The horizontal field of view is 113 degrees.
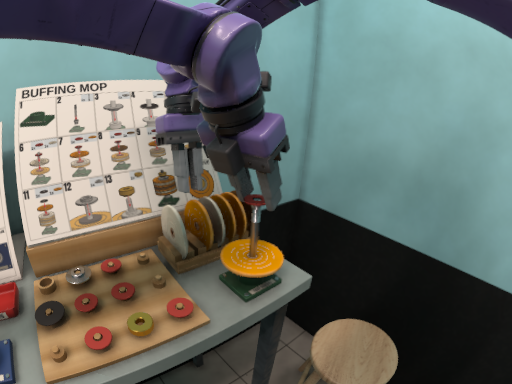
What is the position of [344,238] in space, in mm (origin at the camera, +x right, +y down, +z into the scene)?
(354, 186, 988)

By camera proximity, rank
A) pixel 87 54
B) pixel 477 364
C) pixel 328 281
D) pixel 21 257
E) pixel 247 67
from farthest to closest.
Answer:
pixel 328 281
pixel 477 364
pixel 87 54
pixel 21 257
pixel 247 67

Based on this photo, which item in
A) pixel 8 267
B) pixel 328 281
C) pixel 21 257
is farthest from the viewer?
pixel 328 281

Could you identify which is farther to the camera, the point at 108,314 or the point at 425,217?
the point at 425,217

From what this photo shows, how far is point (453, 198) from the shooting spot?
645 mm

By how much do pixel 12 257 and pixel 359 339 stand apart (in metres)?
0.933

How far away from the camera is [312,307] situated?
118.0 centimetres

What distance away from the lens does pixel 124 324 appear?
28.8 cm

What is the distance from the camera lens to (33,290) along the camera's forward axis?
0.301m

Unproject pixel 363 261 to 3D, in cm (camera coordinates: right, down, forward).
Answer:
(42.1, 27.2, 93.5)

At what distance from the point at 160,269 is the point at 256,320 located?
0.182 meters

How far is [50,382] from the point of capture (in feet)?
0.571

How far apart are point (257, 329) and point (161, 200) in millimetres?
1050

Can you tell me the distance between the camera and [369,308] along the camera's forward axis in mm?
935

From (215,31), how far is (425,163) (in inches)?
30.38

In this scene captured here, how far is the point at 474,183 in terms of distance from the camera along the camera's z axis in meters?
0.585

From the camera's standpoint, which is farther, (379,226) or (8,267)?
(379,226)

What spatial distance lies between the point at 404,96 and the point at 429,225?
0.428m

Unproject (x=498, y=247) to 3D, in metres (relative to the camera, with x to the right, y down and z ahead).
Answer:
(0.742, 0.170, 0.537)

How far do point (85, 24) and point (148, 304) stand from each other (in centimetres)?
34.9

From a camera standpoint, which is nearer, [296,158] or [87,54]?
[87,54]

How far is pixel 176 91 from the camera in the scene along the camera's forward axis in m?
0.392

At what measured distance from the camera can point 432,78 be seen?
62.1 cm
